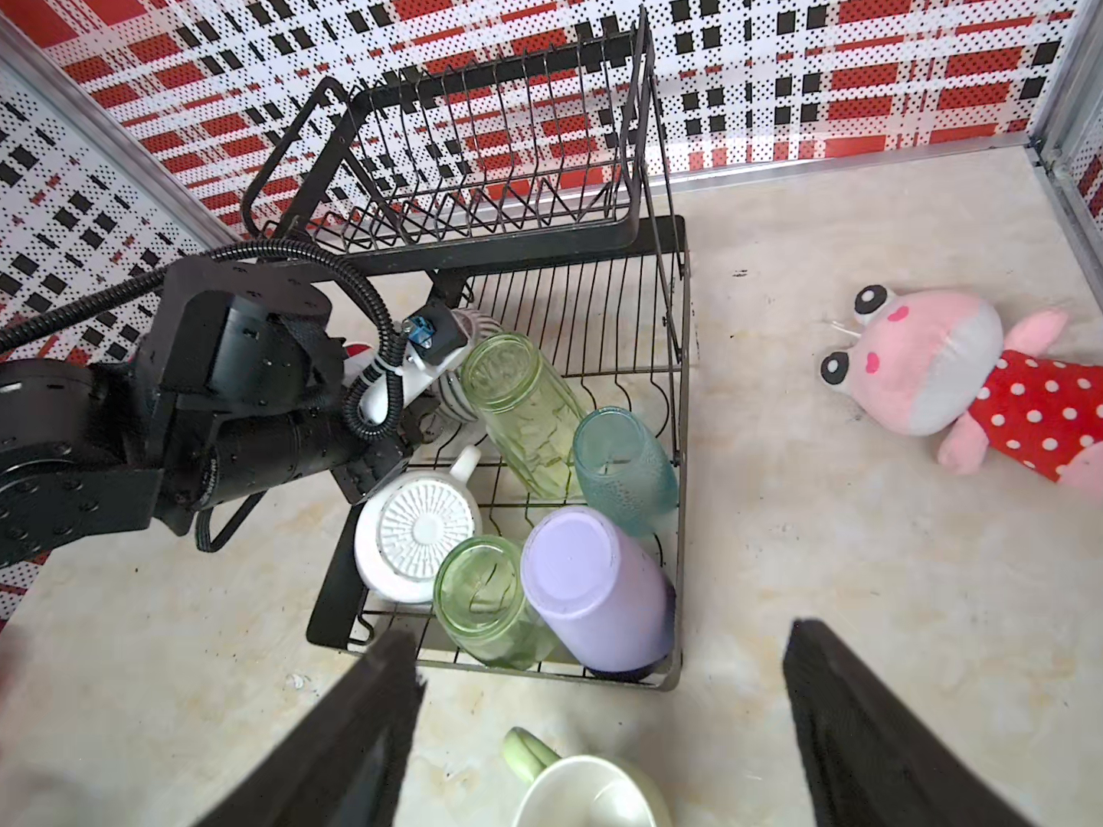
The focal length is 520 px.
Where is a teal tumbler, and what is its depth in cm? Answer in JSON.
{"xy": [621, 465], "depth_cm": 35.4}
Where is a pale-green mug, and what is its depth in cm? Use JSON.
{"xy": [589, 800], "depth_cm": 33.3}
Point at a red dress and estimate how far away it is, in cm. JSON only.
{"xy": [1046, 413], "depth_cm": 36.0}
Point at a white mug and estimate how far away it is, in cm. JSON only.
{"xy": [414, 538], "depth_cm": 38.8}
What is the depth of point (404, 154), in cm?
74.6
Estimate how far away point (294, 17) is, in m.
0.598
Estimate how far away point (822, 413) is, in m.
0.463
